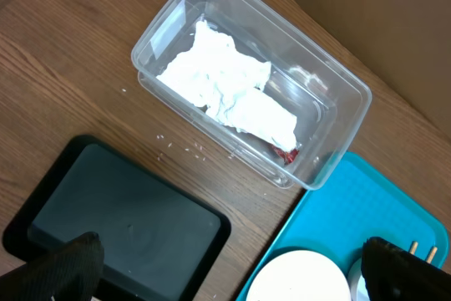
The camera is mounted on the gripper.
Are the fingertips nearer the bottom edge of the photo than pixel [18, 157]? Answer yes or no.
yes
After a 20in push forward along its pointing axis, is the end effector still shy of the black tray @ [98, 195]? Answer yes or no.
no
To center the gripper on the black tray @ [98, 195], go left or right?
left
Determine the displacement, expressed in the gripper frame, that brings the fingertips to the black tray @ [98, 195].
left: 8.3in, down: 6.7in and forward: 10.7in
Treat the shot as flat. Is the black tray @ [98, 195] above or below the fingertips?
above
